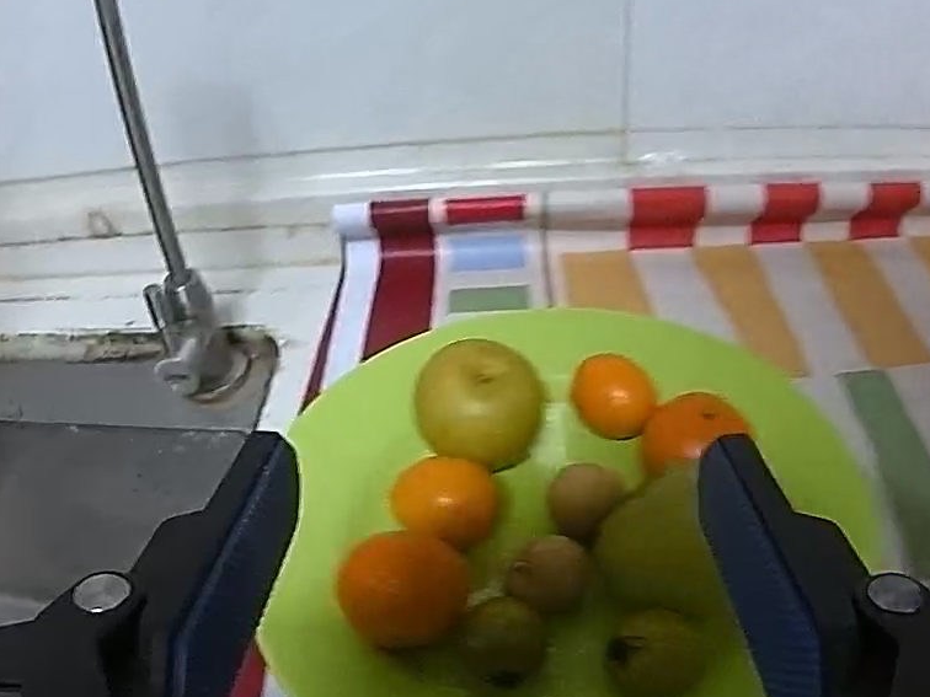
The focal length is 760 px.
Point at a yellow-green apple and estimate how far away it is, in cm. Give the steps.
Pixel: (480, 401)
Edges: (415, 382), (541, 421)
Size in pixels = √((541 - 415)² + (421 - 382)²) = 132 px
Real size ≈ 4.7 cm
Depth = focal length · real size / size in pixels = 760 · 4.7 / 132 = 27.1 cm
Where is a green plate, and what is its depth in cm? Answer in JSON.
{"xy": [802, 462], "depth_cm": 26.0}
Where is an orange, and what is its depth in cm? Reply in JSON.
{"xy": [402, 588], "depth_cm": 20.3}
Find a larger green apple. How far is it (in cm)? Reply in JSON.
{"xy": [661, 542], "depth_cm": 20.4}
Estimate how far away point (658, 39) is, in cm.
37.1
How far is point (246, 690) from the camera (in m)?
0.20
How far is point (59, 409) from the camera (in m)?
0.34
